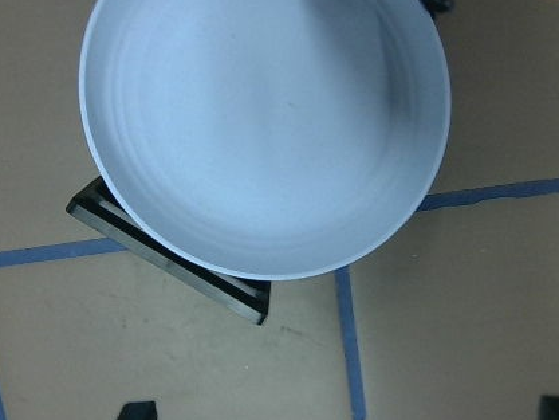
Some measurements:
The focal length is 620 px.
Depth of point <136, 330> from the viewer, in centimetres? 40.8 centimetres
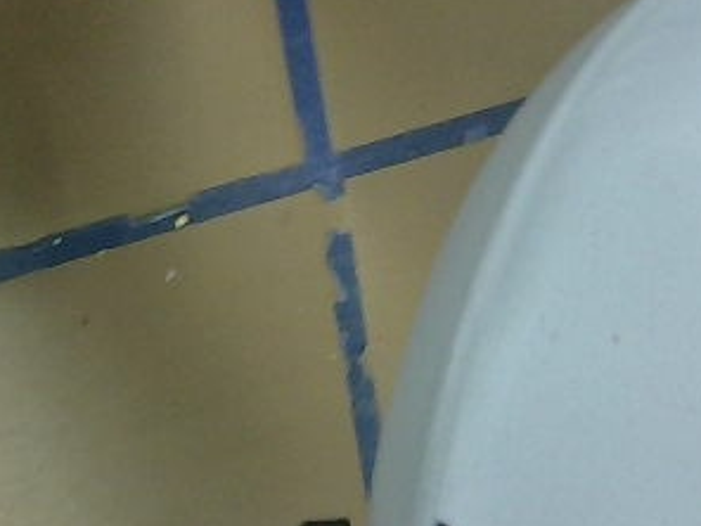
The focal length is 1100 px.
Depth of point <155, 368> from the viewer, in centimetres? 32.8 centimetres
